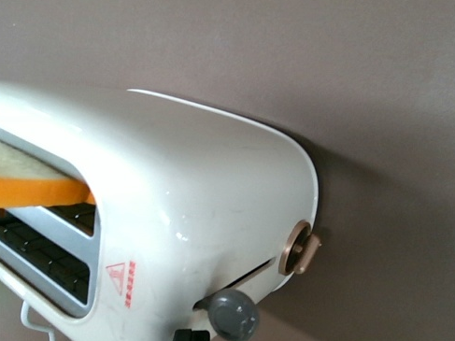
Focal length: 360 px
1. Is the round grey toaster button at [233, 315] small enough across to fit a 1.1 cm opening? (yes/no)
no
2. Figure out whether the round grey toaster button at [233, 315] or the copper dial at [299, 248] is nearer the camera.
The round grey toaster button is in front.
